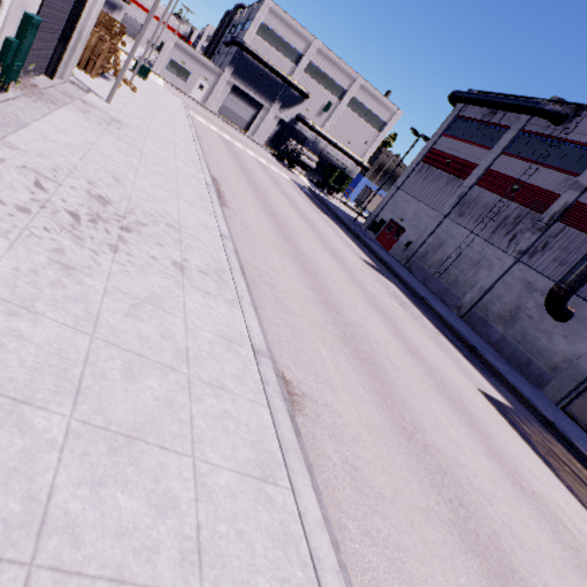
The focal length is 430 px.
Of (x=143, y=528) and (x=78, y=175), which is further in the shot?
(x=78, y=175)

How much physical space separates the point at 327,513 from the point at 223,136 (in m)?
37.8

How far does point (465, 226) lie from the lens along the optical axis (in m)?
33.5

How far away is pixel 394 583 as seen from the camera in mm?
5082

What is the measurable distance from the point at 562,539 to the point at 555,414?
12.8 m

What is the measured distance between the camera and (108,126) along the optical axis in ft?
43.0

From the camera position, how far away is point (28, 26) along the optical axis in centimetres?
862

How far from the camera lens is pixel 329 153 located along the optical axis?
65.4 meters

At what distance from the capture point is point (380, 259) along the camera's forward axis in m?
31.7

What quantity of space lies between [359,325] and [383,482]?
22.7 feet

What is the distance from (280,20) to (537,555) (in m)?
61.7

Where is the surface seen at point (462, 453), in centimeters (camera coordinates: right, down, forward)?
(361, 348, 998)

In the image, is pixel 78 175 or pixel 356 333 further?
pixel 356 333

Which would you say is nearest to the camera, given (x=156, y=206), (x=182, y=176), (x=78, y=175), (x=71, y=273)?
(x=71, y=273)

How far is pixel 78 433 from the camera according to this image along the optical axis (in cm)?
351

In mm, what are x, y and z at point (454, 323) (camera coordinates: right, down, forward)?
(8985, 1657, 25885)

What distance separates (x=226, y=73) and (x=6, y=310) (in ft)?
197

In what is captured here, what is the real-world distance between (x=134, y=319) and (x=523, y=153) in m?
34.0

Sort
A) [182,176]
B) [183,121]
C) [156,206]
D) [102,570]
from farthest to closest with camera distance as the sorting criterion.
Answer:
[183,121]
[182,176]
[156,206]
[102,570]

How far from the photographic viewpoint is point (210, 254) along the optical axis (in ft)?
30.6

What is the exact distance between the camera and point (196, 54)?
5418cm

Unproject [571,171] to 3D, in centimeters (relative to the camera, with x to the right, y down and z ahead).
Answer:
(1681, -754, 2868)

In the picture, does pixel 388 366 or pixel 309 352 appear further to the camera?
pixel 388 366
